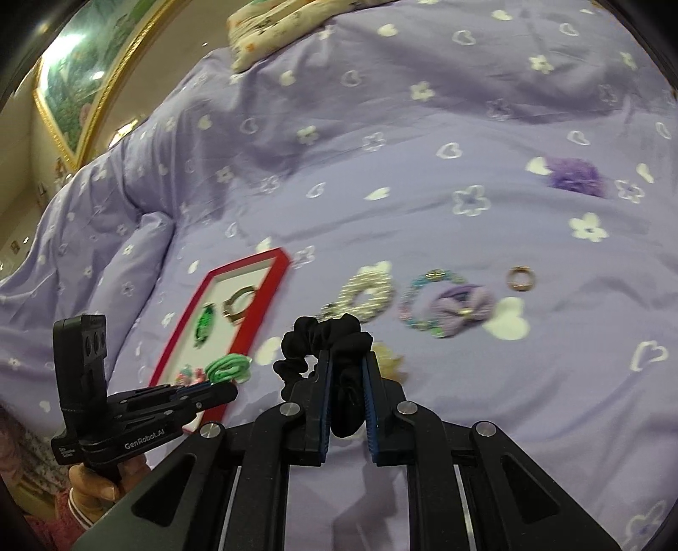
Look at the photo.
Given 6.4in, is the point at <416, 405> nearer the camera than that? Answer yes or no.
Yes.
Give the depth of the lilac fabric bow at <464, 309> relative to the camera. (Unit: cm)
Close to 18.8cm.
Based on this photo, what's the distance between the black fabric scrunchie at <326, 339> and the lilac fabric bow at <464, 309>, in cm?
About 11.7cm.
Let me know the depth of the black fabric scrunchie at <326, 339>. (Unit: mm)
131mm.
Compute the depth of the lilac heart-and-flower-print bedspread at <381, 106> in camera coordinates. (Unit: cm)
I'd estimate 40.7cm.
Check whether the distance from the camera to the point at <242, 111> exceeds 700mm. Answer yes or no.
No.
